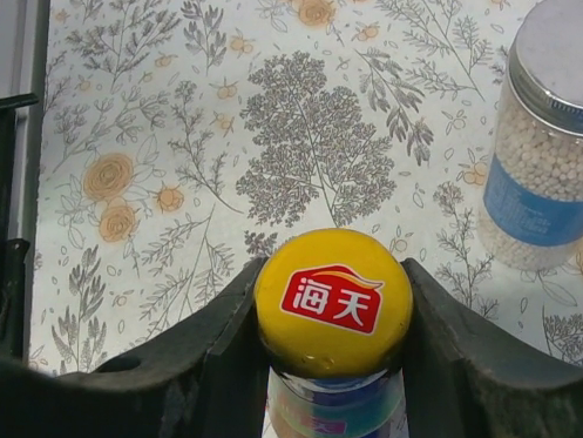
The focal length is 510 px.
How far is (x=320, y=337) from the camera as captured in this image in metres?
0.099

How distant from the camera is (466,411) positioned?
6.0cm

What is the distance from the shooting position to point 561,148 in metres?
0.169

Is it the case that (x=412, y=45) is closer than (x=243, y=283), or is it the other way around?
(x=243, y=283)

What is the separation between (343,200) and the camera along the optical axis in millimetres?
325

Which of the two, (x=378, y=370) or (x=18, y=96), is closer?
(x=378, y=370)

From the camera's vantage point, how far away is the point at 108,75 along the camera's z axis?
1.389ft

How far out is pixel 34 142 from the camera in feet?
1.337

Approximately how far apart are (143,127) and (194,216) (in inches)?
3.66

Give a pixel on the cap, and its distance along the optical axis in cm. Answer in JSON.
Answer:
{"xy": [333, 300], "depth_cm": 10.1}

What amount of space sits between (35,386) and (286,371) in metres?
0.069

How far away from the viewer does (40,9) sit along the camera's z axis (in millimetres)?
484

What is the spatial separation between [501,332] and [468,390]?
1.18 inches

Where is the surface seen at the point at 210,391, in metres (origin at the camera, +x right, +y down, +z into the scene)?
(-0.011, 0.024, 0.072)

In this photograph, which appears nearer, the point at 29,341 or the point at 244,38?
the point at 29,341

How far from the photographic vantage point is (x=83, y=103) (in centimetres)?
41.6

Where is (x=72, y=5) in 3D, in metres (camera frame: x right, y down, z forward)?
(-0.199, -0.195, 0.475)

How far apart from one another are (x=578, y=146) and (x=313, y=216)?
18.2 centimetres
